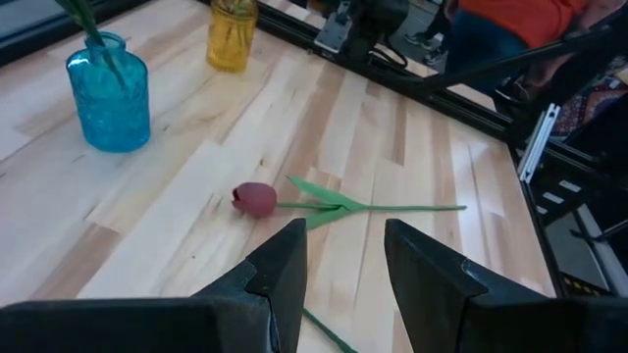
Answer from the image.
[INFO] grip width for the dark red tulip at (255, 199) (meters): 0.04
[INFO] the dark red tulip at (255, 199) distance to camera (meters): 0.32
